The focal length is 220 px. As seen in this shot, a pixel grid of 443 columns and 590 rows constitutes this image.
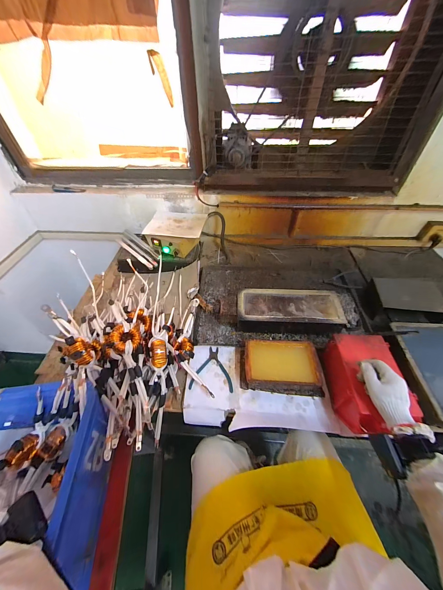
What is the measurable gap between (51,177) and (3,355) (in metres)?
1.262

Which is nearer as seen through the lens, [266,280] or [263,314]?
[263,314]

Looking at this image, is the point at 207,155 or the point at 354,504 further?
the point at 207,155

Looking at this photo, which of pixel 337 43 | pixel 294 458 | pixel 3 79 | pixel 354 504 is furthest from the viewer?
pixel 3 79

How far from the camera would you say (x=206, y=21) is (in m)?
0.649

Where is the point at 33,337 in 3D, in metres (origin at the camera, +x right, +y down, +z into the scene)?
(-1.089, 0.248, 1.270)

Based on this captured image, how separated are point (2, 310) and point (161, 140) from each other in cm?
116.3

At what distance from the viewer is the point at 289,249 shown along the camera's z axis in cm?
112.2

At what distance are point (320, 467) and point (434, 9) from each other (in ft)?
4.400

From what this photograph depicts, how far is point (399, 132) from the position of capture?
2.751 ft

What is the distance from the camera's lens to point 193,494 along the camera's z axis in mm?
546

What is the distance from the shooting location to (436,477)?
1.147 ft

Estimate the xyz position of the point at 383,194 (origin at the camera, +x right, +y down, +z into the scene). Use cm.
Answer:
(72.4, -44.9, 97.7)

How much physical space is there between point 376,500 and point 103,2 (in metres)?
2.252

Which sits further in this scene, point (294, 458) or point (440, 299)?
point (440, 299)

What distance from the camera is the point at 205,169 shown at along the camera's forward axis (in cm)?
91.2

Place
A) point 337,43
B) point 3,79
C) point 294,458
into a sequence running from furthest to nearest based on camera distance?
1. point 3,79
2. point 337,43
3. point 294,458

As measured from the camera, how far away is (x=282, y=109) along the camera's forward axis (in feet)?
2.734

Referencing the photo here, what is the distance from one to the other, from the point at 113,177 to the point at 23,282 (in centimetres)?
71.8

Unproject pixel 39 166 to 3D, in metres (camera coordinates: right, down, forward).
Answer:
(-0.879, -0.618, 1.056)

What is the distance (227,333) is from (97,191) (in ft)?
3.076

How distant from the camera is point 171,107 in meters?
0.860

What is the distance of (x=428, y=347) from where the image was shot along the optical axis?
1.067 metres
